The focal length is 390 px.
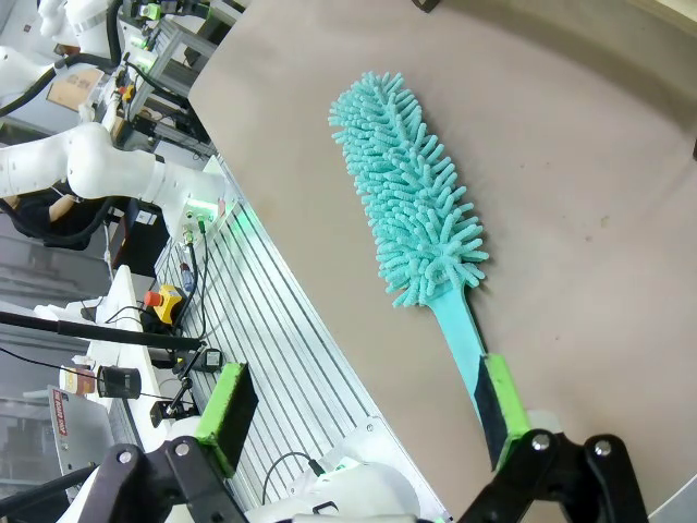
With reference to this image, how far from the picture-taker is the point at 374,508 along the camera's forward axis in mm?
427

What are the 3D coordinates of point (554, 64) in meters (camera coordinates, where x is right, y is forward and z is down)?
(0.217, 0.336, -0.215)

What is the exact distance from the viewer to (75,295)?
361.2 centimetres

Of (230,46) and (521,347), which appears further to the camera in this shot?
(230,46)

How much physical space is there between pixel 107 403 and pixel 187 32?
1.940m

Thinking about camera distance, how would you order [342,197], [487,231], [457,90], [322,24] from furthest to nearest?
1. [322,24]
2. [342,197]
3. [457,90]
4. [487,231]

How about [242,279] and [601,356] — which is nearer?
[601,356]

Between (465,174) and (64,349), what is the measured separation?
4089 mm

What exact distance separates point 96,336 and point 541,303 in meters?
0.623

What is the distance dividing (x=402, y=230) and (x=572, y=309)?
0.180 meters

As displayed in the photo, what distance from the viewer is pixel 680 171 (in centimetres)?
24.6

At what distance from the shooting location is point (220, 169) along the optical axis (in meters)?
0.981

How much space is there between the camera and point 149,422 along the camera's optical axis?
0.789 meters

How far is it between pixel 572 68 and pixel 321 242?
36.1cm

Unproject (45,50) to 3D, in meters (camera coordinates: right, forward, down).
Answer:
(-4.368, 3.775, -3.138)

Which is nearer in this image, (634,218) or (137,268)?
(634,218)

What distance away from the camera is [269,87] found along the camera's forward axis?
0.661 meters

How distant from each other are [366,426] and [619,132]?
501 mm

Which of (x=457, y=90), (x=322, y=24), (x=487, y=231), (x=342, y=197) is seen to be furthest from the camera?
(x=322, y=24)

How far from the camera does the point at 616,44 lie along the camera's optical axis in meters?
0.291

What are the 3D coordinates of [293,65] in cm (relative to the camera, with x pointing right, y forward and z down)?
(-9.8, 62.9, -35.9)

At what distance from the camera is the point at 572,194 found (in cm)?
31.1

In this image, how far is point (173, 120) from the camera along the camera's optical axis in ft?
7.516
